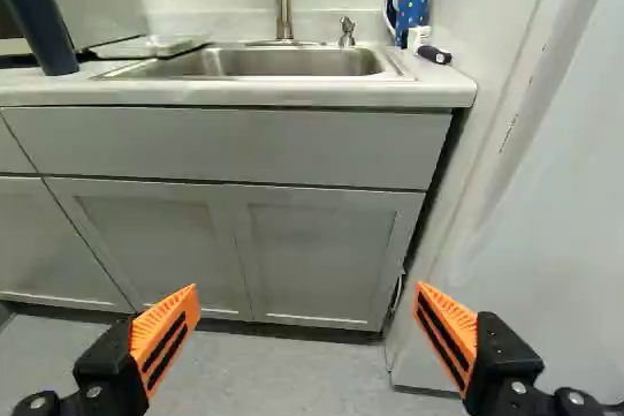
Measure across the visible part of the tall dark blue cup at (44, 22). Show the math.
Actual size ~ 7.9 cm
Endpoints: (23, 34), (60, 15)
Size in the image = sqrt((60 - 23)**2 + (34 - 15)**2) = 42 px
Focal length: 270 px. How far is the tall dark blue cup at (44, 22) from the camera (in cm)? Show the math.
Depth = focal length * actual size / size in the image = 270 * 7.9 / 42 = 50.8 cm
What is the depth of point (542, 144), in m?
0.342
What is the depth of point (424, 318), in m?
0.164
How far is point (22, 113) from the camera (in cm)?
53.8
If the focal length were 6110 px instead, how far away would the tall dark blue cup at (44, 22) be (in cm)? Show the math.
Depth = focal length * actual size / size in the image = 6110 * 7.9 / 42 = 1149.3 cm
